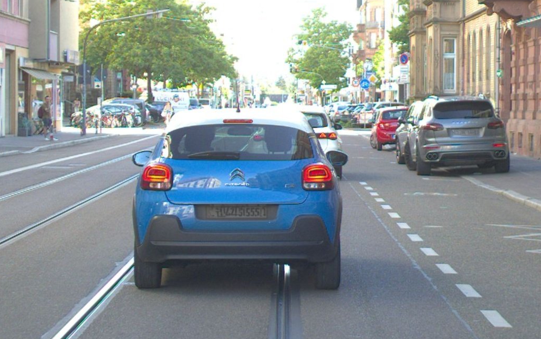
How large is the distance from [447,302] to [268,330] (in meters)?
2.28

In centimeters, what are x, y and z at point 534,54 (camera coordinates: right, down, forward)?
(771, -333, 5236)

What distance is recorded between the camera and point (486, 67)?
66579mm

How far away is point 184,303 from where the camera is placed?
45.0 ft

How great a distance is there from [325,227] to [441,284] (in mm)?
1956

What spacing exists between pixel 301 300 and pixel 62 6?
6576cm

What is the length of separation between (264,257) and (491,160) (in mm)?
24997

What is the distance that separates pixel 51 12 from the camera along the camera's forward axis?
7856 centimetres

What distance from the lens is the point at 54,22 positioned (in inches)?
3094

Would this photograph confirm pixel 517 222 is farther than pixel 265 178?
Yes

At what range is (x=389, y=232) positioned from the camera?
21.2m

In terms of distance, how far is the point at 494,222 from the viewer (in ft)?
76.5

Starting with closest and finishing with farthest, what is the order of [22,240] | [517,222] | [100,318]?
[100,318], [22,240], [517,222]

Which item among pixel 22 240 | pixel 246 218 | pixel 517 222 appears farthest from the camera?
pixel 517 222

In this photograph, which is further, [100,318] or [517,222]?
[517,222]

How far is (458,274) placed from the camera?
53.7 feet

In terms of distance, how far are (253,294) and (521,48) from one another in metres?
42.1

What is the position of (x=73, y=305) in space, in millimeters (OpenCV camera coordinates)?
(-1475, 1006, 13540)

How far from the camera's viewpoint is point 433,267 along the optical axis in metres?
16.9

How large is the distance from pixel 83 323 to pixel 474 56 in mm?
56842

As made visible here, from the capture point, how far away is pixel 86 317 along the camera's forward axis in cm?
1300

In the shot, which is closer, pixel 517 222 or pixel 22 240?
pixel 22 240

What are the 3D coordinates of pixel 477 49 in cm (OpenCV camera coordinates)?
(783, -449, 6781)
